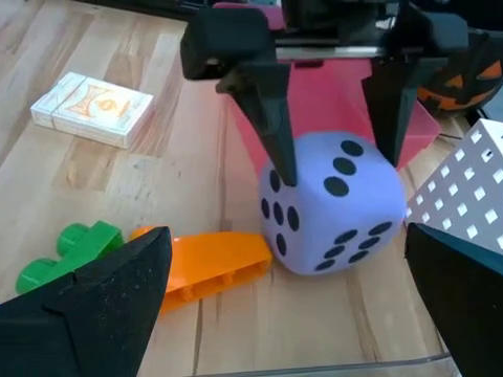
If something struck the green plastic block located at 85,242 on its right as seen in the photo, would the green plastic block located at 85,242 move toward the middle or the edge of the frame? the edge
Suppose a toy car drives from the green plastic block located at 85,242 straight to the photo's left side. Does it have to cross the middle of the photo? no
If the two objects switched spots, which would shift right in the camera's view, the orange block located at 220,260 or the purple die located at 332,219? the orange block
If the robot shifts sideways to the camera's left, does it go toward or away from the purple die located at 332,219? away from
